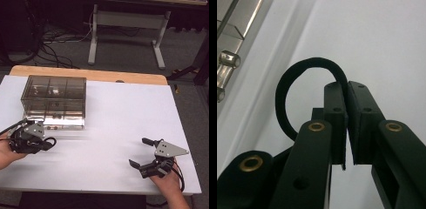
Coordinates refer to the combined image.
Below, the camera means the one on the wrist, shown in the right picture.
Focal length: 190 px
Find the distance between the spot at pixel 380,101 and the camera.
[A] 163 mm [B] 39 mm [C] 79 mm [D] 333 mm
[A]

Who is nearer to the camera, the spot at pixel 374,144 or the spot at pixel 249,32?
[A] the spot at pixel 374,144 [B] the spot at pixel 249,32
[A]

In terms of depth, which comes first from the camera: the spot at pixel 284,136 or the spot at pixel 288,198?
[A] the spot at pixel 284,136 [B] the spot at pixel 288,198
[B]

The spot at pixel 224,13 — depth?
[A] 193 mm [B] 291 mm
[A]

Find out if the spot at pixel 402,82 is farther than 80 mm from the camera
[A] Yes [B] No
[A]

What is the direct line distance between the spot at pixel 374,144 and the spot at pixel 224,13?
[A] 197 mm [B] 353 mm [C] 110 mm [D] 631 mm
[A]

